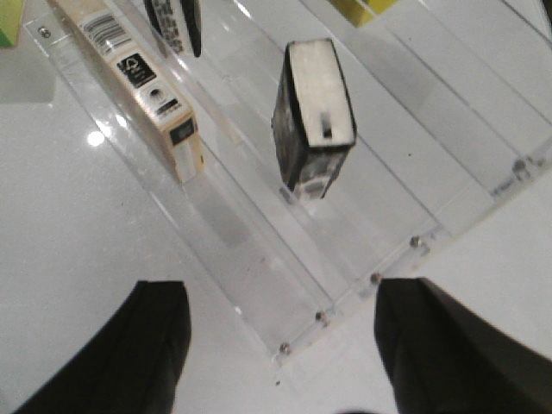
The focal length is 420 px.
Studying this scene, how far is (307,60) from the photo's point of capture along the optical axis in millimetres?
197

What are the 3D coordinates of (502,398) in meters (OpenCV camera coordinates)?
(0.037, 0.033, 0.069)

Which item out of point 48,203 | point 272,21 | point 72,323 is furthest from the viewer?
point 272,21

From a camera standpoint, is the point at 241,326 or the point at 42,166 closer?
the point at 241,326

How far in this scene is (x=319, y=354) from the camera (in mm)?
298

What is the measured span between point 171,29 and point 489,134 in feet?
0.91

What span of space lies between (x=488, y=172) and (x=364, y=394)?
205mm

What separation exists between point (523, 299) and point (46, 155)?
15.01 inches

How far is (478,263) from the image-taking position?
33.2 cm

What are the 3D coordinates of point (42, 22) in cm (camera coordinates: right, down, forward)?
(-19.5, -14.7, 36.2)

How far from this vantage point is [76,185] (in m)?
0.32

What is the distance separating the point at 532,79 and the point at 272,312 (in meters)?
0.32

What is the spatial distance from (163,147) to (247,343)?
146 mm

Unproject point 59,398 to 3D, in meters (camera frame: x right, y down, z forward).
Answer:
(-0.035, 0.034, 0.071)

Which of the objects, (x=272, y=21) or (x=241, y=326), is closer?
(x=241, y=326)

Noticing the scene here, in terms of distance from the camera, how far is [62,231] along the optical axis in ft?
1.02

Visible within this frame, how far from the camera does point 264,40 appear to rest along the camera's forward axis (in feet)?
1.26

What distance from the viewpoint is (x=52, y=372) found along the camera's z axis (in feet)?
0.92

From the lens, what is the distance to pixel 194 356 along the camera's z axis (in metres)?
0.29

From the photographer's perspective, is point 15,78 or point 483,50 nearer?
point 15,78

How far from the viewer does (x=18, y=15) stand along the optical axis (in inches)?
14.14

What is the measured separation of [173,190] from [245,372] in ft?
0.47

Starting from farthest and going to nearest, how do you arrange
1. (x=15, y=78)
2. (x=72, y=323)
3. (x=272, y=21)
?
(x=272, y=21) → (x=15, y=78) → (x=72, y=323)
